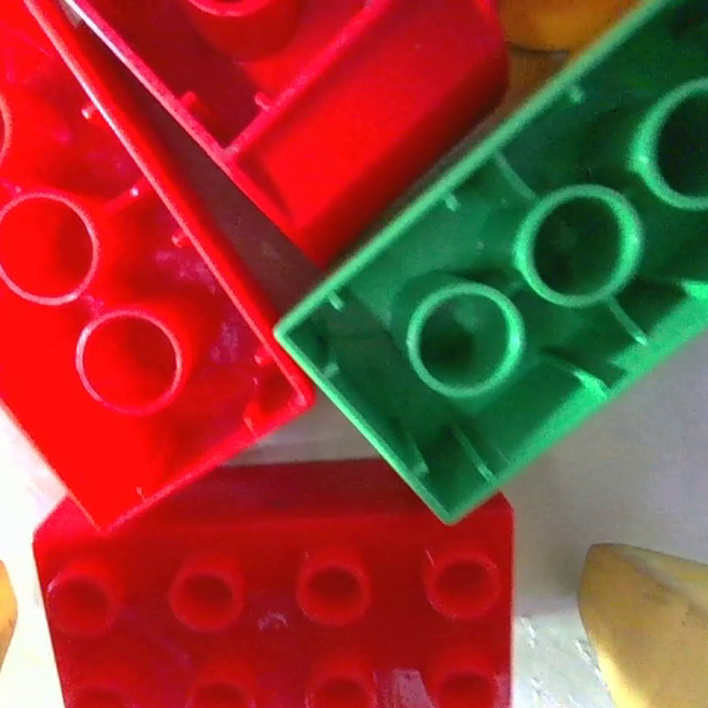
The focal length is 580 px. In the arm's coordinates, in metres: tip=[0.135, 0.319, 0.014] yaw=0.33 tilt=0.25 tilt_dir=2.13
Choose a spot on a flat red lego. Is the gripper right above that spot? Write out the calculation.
Flat red lego: pixel (278, 614)
Spot straight below the gripper: (295, 579)
Gap right in the image ≈ -0.001 m
Gap up in the image ≈ 0.003 m
Image right, in the arm's axes = (cos(yaw), sin(yaw)) = (cos(0.33), sin(0.33)) = (0.946, 0.324)
Image up, in the arm's axes = (-sin(yaw), cos(yaw)) = (-0.324, 0.946)
Move = gap right × image right + gap up × image up = -0.001 × (0.946, 0.324) + 0.003 × (-0.324, 0.946) = (-0.002, 0.003) m
Target = tip + move = (0.135, 0.319) + (-0.002, 0.003) = (0.133, 0.322) m
Distance to move = √((-0.002)² + 0.003²) = 0.004 m
Lined up (within 0.02 m)? 0.004 < 0.02, so yes
